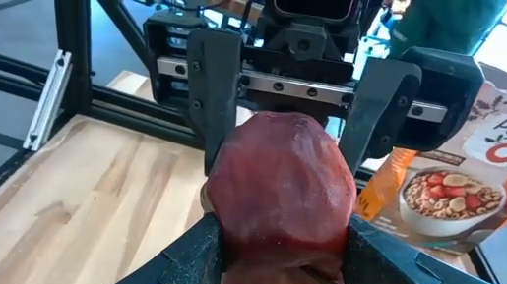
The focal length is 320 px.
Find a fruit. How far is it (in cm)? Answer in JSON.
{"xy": [280, 183], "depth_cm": 9.4}
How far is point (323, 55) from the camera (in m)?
0.173
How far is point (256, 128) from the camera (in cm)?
10.3
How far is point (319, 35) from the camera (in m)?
0.164
